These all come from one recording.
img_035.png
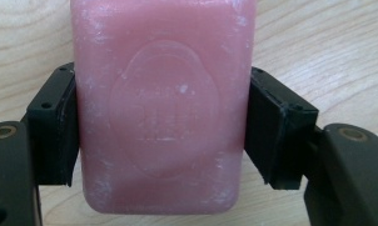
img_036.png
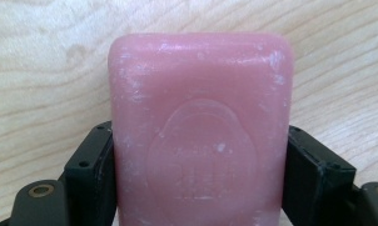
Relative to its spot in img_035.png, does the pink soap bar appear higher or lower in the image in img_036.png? lower
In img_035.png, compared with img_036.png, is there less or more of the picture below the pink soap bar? more
